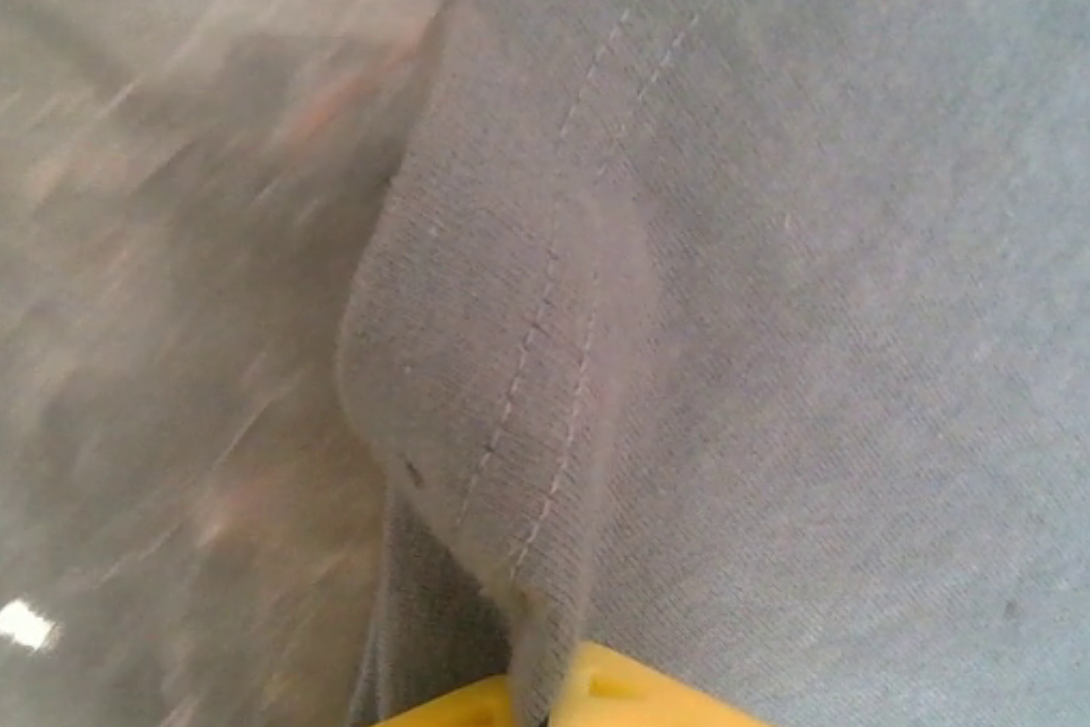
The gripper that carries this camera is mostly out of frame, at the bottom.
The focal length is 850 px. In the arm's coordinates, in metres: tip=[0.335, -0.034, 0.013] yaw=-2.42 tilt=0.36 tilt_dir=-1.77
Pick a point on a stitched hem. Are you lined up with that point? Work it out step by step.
Stitched hem: at (498, 384)
Spot straight below the gripper: (533, 685)
Error right in the picture ≈ -0.004 m
Error up in the picture ≈ 0.037 m
Picture right, in the arm's axes = (cos(yaw), sin(yaw)) = (cos(-2.42), sin(-2.42)) = (-0.751, -0.661)
Picture up, in the arm's axes = (-sin(yaw), cos(yaw)) = (0.661, -0.751)
Move = error right × picture right + error up × picture up = -0.004 × (-0.751, -0.661) + 0.037 × (0.661, -0.751) = (0.027, -0.025) m
Target = tip + move = (0.335, -0.034) + (0.027, -0.025) = (0.362, -0.059) m
Length of the move = √(0.027² + (-0.025)²) = 0.037 m
Lined up (within 0.02 m)? 0.037 ≥ 0.02, so no
